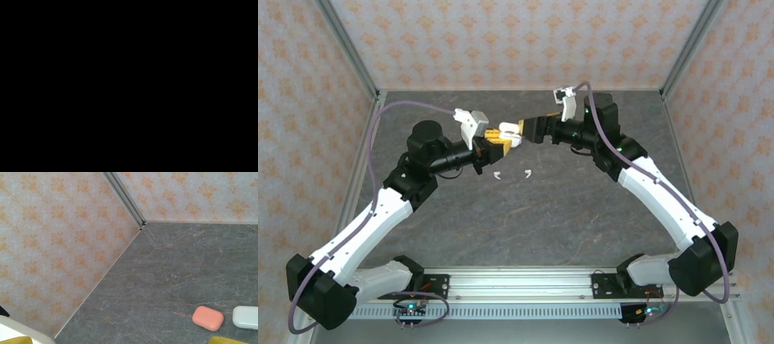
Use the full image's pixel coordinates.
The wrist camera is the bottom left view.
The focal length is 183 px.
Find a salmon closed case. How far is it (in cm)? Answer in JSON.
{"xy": [207, 317], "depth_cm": 38.5}
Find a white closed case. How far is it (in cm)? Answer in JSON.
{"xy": [249, 317], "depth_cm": 34.0}
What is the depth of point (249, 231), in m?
0.48
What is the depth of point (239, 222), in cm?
52.2
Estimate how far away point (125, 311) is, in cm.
56.6
